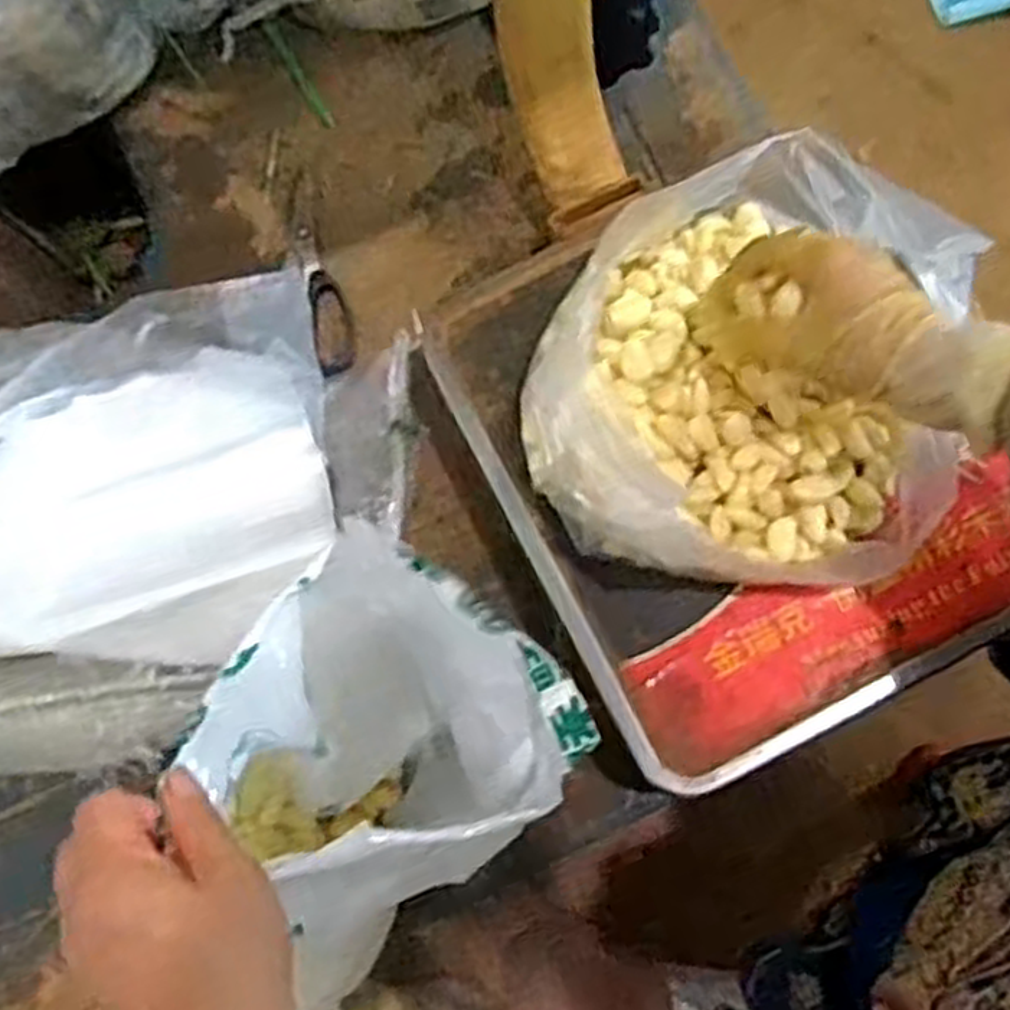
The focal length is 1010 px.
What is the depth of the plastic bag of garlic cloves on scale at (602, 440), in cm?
55.2
